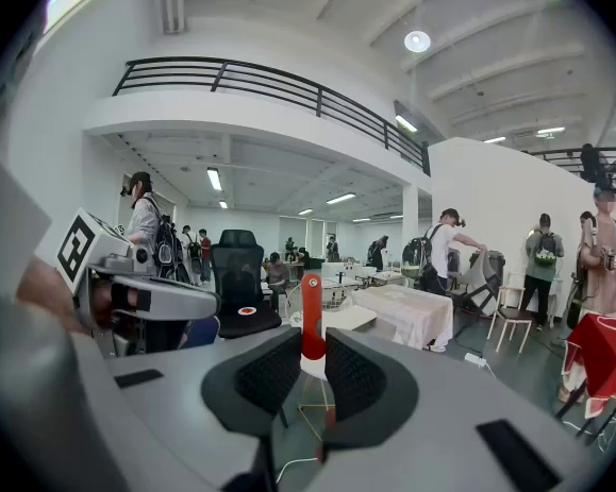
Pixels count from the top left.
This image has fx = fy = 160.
Question: the red utility knife at (x=312, y=314) further than 4 cm from cam
Options: Yes | No
Answer: Yes

Question: Work out how far the surface at (x=422, y=316) is from the camera's viewpoint.
Options: 146 cm | 280 cm | 40 cm | 76 cm
Answer: 76 cm

Question: How far away does the surface at (x=219, y=163) sit from the point where this was shot?
Options: 253 cm | 120 cm | 27 cm | 57 cm
Answer: 253 cm

Question: Between the surface at (x=390, y=329) and the surface at (x=289, y=119), which is at greater depth?
Options: the surface at (x=390, y=329) | the surface at (x=289, y=119)
Answer: the surface at (x=289, y=119)

Question: the depth at the surface at (x=314, y=191)?
Options: 1135 cm | 432 cm | 701 cm
Answer: 432 cm

Question: Between the surface at (x=420, y=146) and the surface at (x=364, y=121), which is further from where the shot was taken?
Options: the surface at (x=364, y=121) | the surface at (x=420, y=146)
Answer: the surface at (x=420, y=146)

Question: What's the distance between the surface at (x=420, y=146) and the red utility knife at (x=312, y=314)?
Options: 506 cm | 1024 cm | 2075 cm | 4204 cm
Answer: 506 cm

